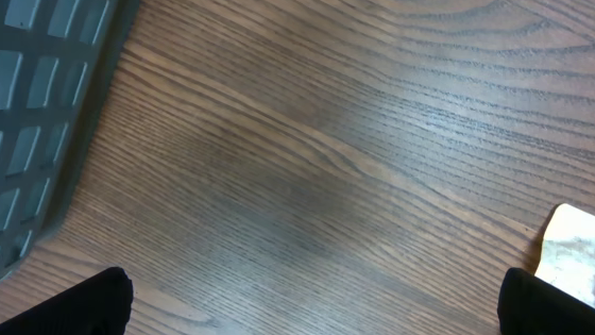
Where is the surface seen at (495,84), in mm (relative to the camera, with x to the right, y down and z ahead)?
(127, -53, 215)

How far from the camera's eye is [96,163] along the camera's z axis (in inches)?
10.05

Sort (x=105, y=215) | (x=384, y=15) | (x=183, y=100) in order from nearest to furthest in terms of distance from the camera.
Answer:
(x=384, y=15) → (x=183, y=100) → (x=105, y=215)

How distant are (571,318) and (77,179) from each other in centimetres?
28.8

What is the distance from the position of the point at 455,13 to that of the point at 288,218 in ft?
0.567

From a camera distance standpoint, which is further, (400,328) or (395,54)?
(400,328)

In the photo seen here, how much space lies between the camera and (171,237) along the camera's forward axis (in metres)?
0.257

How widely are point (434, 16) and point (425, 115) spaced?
62 millimetres

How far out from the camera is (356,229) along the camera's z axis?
0.240m

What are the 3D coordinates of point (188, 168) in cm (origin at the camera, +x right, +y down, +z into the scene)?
(-7.7, 0.1, 24.7)

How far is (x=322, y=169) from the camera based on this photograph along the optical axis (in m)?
0.236

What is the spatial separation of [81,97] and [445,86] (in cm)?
22.4

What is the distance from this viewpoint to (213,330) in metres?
0.265

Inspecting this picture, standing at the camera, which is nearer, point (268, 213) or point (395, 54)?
point (395, 54)

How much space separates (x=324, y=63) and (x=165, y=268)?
0.619ft

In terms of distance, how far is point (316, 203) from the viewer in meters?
0.240

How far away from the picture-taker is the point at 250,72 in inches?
9.14

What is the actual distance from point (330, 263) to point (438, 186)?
0.091 metres

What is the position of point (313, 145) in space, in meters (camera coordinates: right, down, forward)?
(0.011, -0.015, 0.234)

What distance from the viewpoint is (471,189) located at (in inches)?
8.92

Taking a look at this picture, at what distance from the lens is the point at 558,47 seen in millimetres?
207

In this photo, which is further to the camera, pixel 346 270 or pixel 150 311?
pixel 150 311

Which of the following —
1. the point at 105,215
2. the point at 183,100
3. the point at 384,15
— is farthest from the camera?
the point at 105,215
